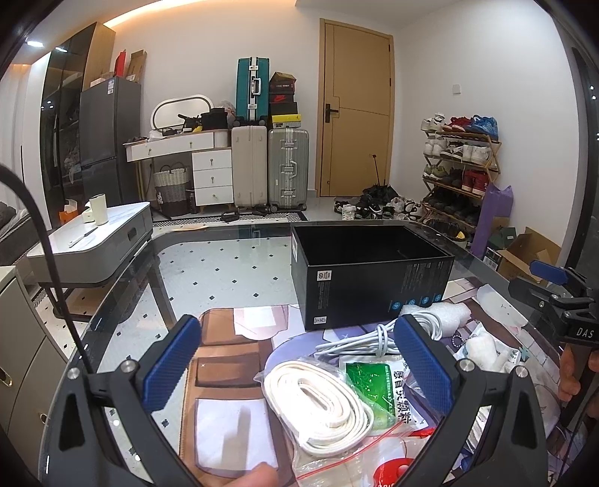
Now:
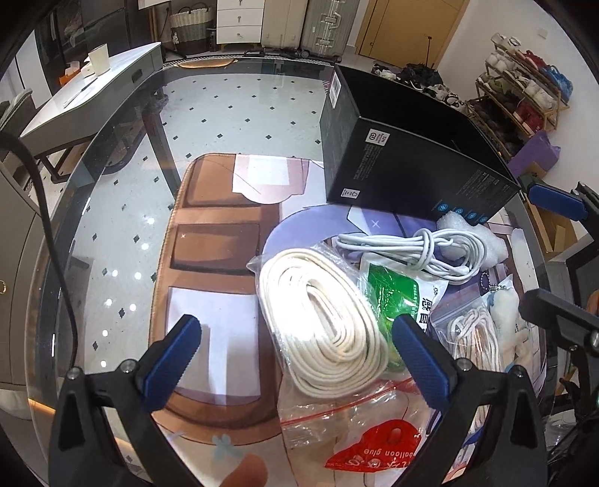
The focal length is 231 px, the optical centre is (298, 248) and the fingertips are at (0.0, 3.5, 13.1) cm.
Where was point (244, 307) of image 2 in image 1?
[256, 407]
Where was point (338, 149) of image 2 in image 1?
[303, 291]
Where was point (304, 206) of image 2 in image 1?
[290, 337]
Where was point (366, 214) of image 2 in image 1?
[337, 331]
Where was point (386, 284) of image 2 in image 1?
[362, 373]
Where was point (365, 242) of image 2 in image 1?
[334, 345]
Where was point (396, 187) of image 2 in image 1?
[352, 305]
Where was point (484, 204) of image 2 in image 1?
[430, 287]
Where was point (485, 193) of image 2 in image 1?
[425, 278]
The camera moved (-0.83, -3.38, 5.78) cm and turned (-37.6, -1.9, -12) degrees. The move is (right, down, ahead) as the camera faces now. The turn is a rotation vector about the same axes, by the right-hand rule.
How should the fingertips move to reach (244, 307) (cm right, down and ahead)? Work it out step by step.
In image 1: (256, 407)
Lens distortion: too large to triangulate
Estimated depth ≈ 13.2 cm
Right of the camera ≈ -3.2 cm
Down from the camera ≈ 3.5 cm
From the fingertips = (right, down, depth) - fingertips = (-3.2, 3.5, 13.2) - (0.0, 3.5, 13.1) = (-3.2, 0.0, 0.1) cm
Between the fingers? maybe
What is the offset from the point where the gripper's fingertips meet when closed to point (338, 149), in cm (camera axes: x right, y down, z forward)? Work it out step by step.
In image 1: (303, 291)
Lens distortion: too large to triangulate
Estimated depth ≈ 14.4 cm
Right of the camera ≈ 2.7 cm
Down from the camera ≈ -6.7 cm
From the fingertips = (right, down, depth) - fingertips = (2.7, -6.7, 14.4) - (0.0, 3.5, 13.1) = (2.7, -10.2, 1.3) cm
Between the fingers? no
